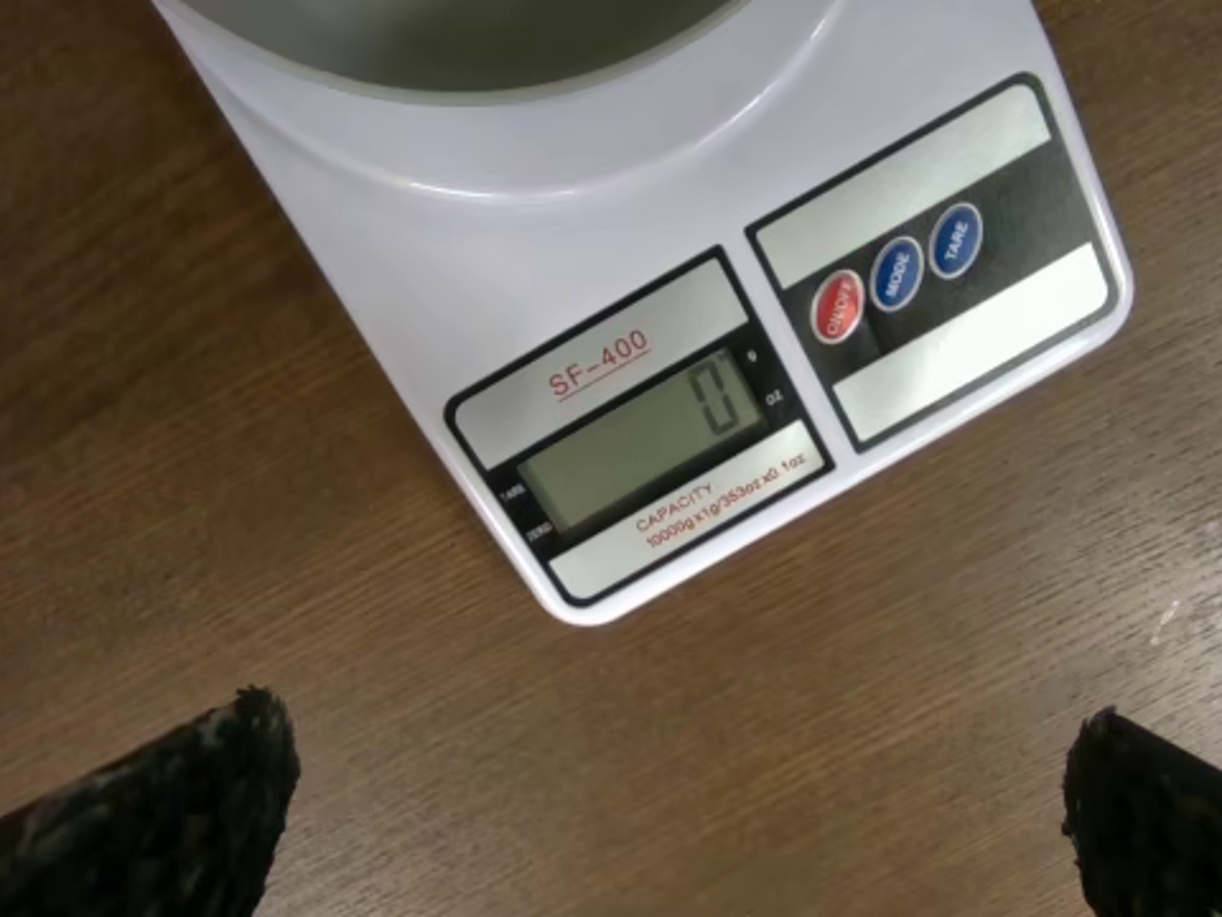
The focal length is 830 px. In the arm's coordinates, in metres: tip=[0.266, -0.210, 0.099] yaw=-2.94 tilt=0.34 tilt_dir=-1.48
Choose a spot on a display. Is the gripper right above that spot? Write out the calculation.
Display: pixel (691, 411)
Spot straight below the gripper: (676, 560)
Error right in the image ≈ 0.003 m
Error up in the image ≈ 0.034 m
Image right, in the arm's axes = (cos(yaw), sin(yaw)) = (cos(-2.94), sin(-2.94)) = (-0.980, -0.200)
Image up, in the arm's axes = (-sin(yaw), cos(yaw)) = (0.200, -0.980)
Move = error right * image right + error up * image up = 0.003 * (-0.980, -0.200) + 0.034 * (0.200, -0.980) = (0.004, -0.034) m
Goal = tip + move = (0.266, -0.210) + (0.004, -0.034) = (0.270, -0.244) m
Length of the move = sqrt(0.004^2 + (-0.034)^2) = 0.034 m
Lined up (within 0.02 m)? 0.034 >= 0.02, so no
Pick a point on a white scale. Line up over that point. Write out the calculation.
White scale: pixel (709, 230)
Spot straight below the gripper: (676, 560)
Error right in the image ≈ 0.005 m
Error up in the image ≈ 0.071 m
Image right, in the arm's axes = (cos(yaw), sin(yaw)) = (cos(-2.94), sin(-2.94)) = (-0.980, -0.200)
Image up, in the arm's axes = (-sin(yaw), cos(yaw)) = (0.200, -0.980)
Move = error right * image right + error up * image up = 0.005 * (-0.980, -0.200) + 0.071 * (0.200, -0.980) = (0.009, -0.071) m
Goal = tip + move = (0.266, -0.210) + (0.009, -0.071) = (0.275, -0.281) m
Length of the move = sqrt(0.009^2 + (-0.071)^2) = 0.072 m
Lined up already (within 0.02 m)? 0.072 >= 0.02, so no
